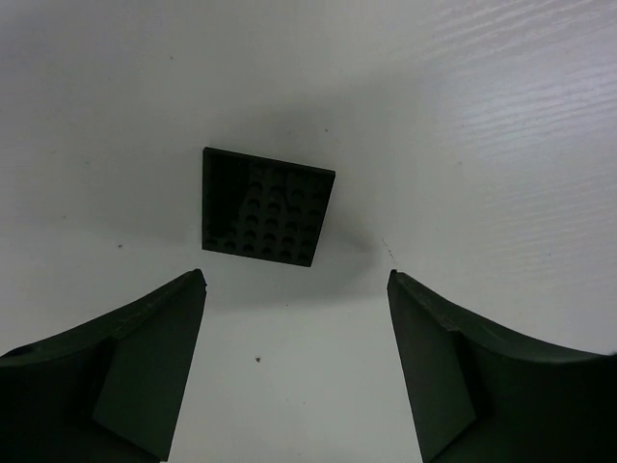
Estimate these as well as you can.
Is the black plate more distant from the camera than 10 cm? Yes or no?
Yes.

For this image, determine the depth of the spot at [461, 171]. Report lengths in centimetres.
13.5 cm from the camera.

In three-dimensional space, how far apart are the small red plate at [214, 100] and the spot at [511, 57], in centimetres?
The camera can't see the small red plate from here.

